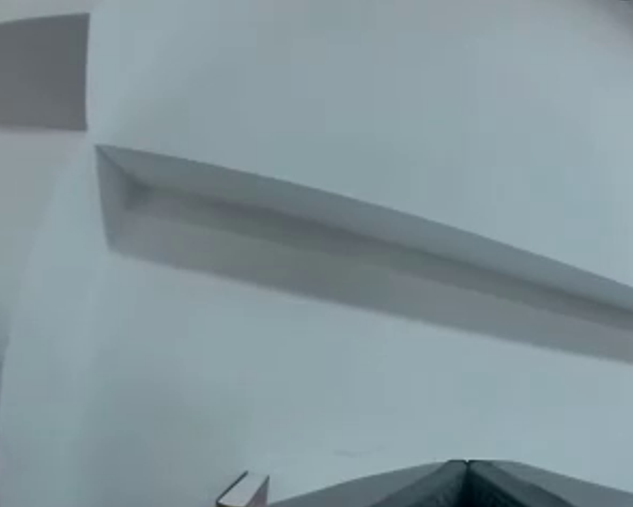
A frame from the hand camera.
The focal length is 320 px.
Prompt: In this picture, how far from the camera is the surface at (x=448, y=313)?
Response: 619 millimeters

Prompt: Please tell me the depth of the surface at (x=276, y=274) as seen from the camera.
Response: 669 millimeters

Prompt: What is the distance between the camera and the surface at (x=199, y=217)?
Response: 719 millimeters

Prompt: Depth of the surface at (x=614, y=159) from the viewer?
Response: 569 millimeters

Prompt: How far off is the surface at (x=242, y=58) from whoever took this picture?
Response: 649 millimeters

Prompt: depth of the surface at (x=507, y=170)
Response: 552 millimeters

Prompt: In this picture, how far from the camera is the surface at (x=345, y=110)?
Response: 599 millimeters

